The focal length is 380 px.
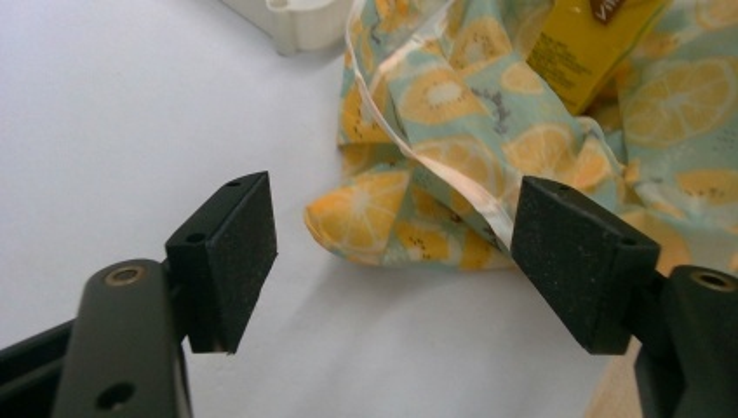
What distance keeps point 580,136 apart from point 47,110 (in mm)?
315

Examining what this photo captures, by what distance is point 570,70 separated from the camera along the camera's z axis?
0.655 ft

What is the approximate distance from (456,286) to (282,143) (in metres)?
0.138

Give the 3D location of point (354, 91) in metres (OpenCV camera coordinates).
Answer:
(-0.008, -0.062, 0.198)

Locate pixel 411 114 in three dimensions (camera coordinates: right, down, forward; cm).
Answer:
(1.9, -4.3, 17.3)

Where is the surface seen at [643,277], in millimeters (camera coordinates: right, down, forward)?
(54, 14, 74)

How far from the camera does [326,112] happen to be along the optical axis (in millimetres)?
256

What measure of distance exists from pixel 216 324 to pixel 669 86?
23.8cm

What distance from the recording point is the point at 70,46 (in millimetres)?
276

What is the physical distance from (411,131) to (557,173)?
6.2 centimetres

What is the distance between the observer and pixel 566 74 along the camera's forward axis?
20.2 cm

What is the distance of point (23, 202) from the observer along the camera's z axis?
213mm

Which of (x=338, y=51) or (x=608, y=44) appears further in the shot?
(x=338, y=51)

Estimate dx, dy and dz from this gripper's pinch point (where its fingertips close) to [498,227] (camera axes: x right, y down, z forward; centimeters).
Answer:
(4.2, 1.1, 2.7)

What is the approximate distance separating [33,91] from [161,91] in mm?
83

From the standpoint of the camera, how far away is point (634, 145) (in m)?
0.199

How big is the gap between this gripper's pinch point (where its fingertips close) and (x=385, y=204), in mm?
54

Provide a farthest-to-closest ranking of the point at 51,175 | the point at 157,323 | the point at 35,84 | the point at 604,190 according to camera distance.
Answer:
1. the point at 35,84
2. the point at 51,175
3. the point at 604,190
4. the point at 157,323

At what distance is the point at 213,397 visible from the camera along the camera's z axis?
170mm

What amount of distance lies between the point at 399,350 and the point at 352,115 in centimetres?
12.2

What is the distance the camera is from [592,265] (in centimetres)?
8.0

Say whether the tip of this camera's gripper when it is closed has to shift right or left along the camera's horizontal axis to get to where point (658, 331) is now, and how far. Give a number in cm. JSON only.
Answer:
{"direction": "right", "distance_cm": 4.8}

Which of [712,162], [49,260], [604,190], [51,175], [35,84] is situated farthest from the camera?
[35,84]

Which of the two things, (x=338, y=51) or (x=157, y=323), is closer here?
(x=157, y=323)

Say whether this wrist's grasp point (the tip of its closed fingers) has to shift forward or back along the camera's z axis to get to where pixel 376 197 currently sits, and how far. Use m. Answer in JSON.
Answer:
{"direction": "forward", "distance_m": 0.053}

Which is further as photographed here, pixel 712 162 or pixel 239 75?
pixel 239 75

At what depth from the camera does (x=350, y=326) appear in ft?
0.618
